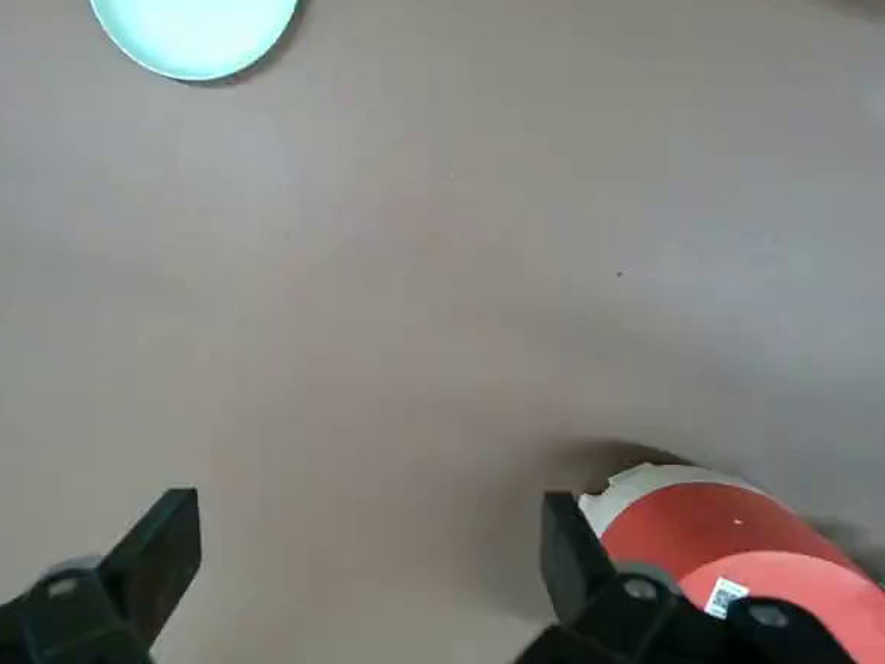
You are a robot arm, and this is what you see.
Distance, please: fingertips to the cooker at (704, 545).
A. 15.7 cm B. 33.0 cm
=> B.
